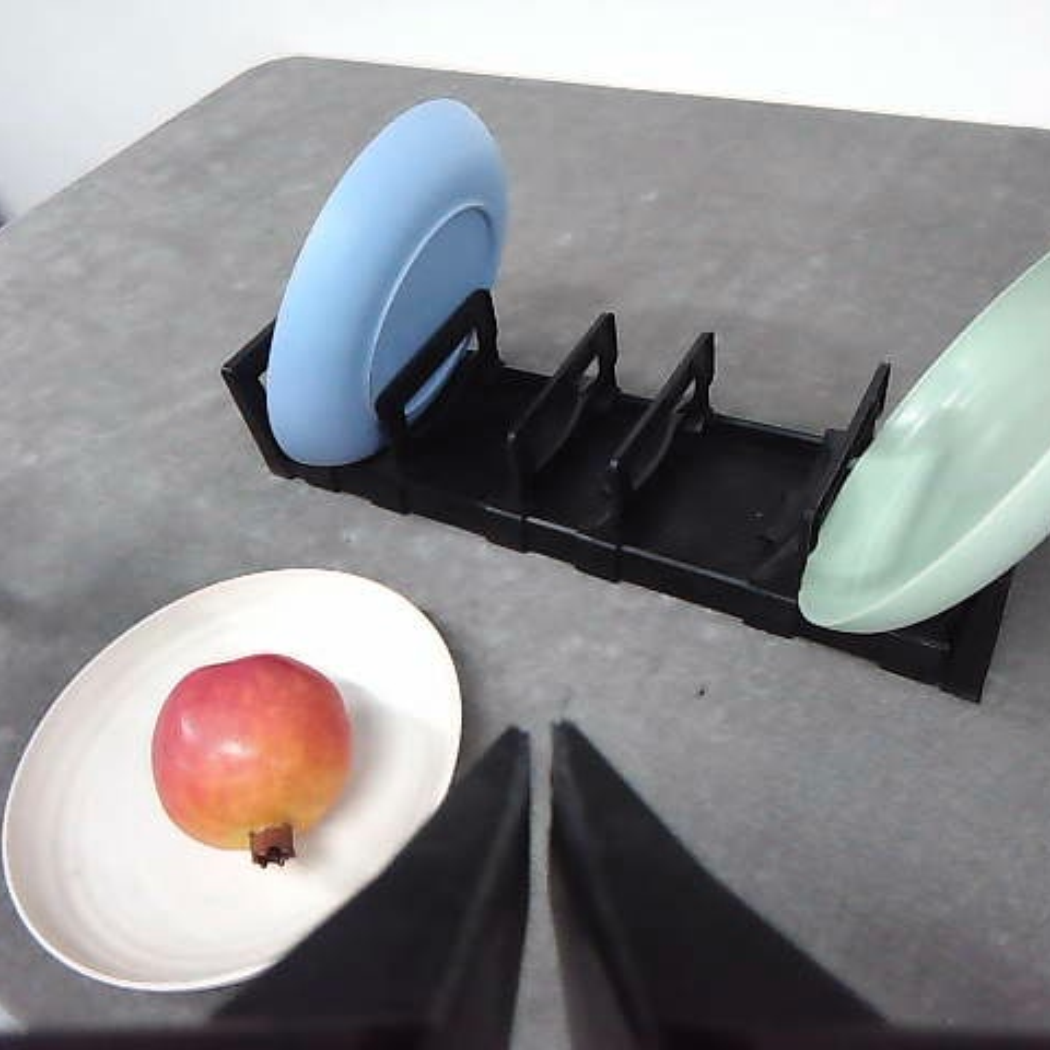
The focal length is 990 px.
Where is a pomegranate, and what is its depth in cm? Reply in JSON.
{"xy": [252, 738], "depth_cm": 38.4}
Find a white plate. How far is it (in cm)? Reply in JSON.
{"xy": [132, 902], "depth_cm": 40.8}
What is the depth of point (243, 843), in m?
0.396
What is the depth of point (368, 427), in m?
0.515
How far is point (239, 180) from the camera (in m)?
0.879
